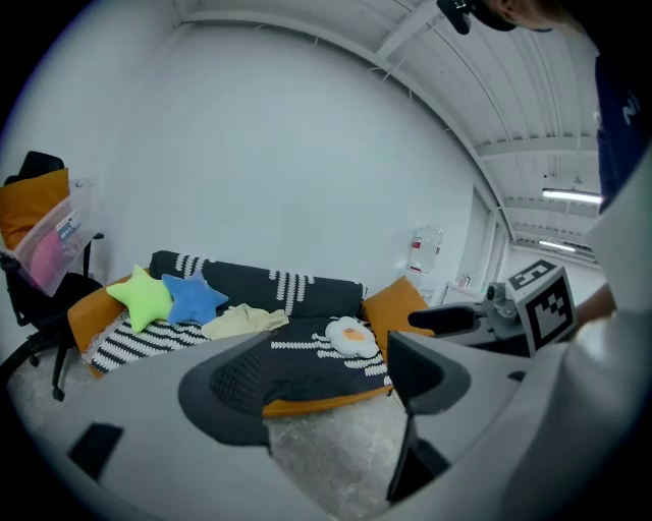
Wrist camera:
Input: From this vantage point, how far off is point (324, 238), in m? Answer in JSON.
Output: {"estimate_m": 1.065}
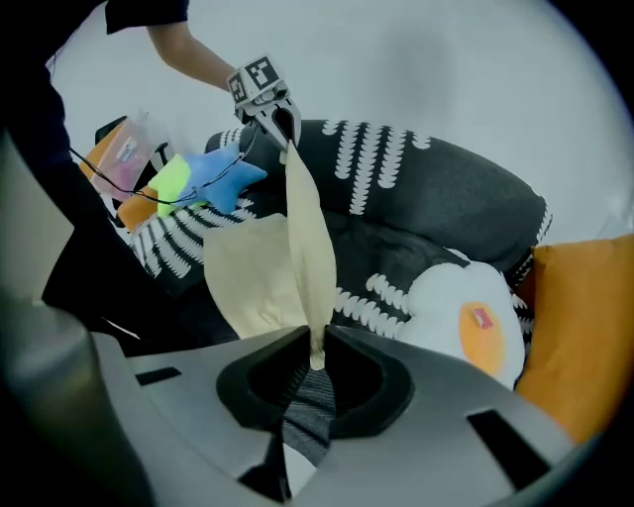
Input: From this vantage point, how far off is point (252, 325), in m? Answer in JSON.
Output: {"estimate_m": 0.231}
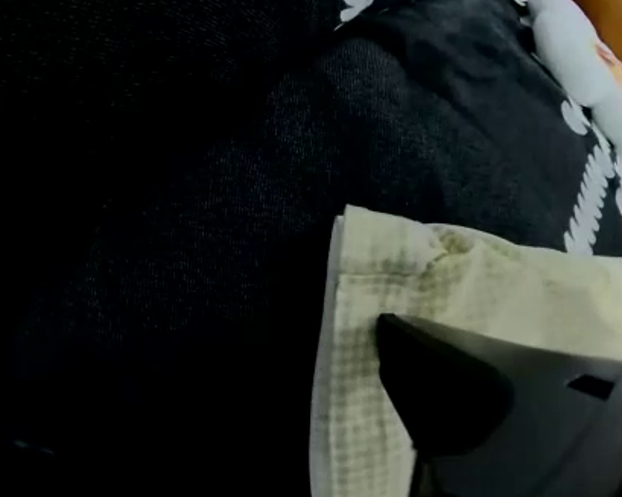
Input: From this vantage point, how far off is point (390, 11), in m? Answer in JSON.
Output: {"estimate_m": 0.127}
